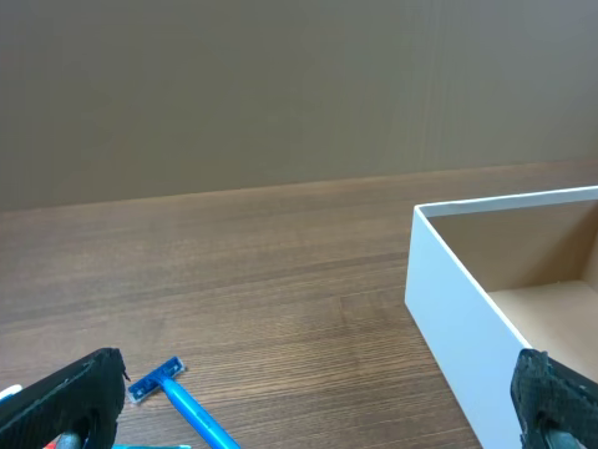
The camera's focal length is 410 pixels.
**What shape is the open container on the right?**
Rectangular, like a box

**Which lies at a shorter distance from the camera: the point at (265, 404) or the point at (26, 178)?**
The point at (265, 404) is the nearer one.

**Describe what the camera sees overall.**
A brown table stands in front of a plain greyish wall, with an open white box on the right side. A blue razor lies near the bottom left, next to a few other items that are only partly in view. Two dark gripper fingers show at the lower left and lower right edges.

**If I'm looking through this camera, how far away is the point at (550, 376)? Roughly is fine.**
It's roughly 3 inches from the lens.

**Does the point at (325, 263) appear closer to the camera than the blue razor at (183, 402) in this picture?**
no

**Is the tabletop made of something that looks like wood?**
Yes, it has a wood grain.

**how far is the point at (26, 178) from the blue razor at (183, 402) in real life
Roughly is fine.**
Roughly 19 inches.

